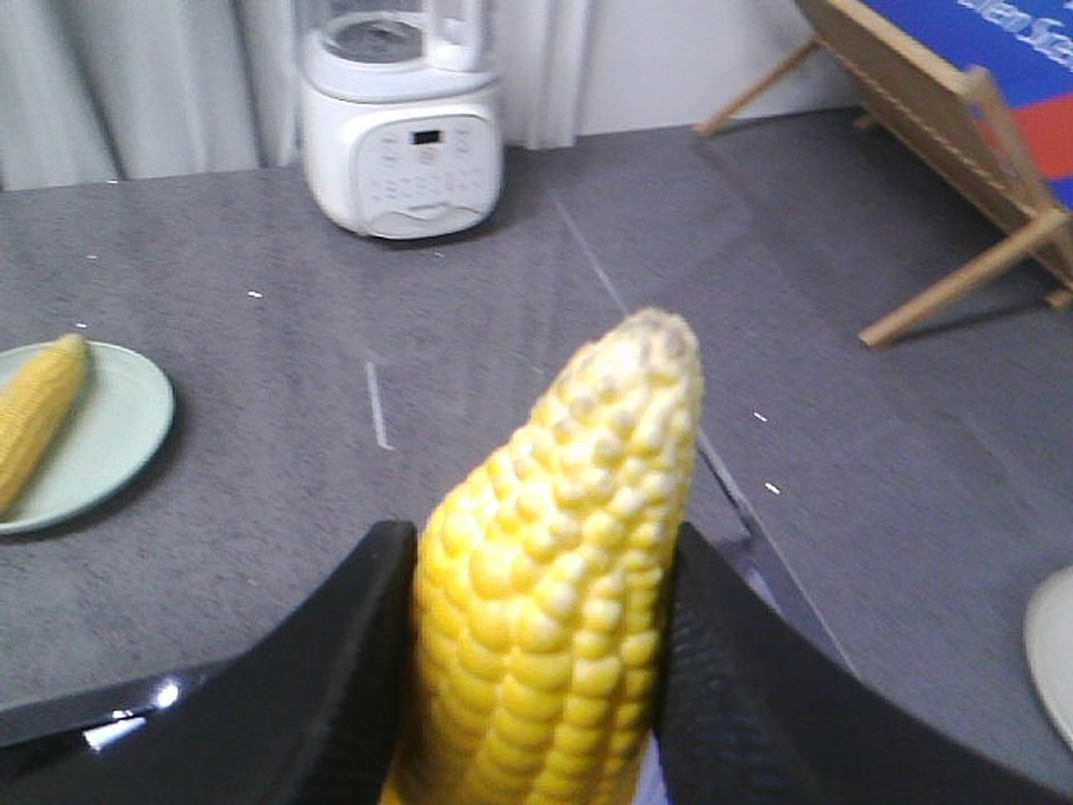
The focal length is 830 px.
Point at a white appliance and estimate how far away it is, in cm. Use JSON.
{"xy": [399, 83], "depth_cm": 79.0}
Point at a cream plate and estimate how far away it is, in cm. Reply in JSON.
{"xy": [118, 426], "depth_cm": 66.6}
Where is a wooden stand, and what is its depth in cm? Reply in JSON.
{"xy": [948, 113], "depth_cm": 75.9}
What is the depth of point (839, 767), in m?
0.065
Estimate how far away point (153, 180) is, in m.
0.951
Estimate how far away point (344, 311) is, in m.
0.809
